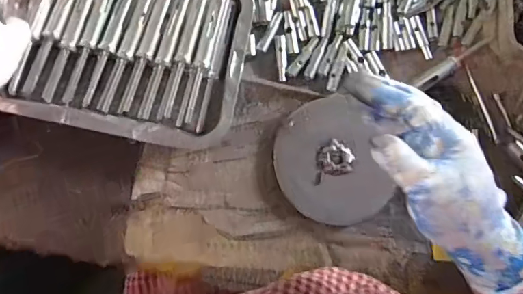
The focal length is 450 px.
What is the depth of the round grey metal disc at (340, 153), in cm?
46.7
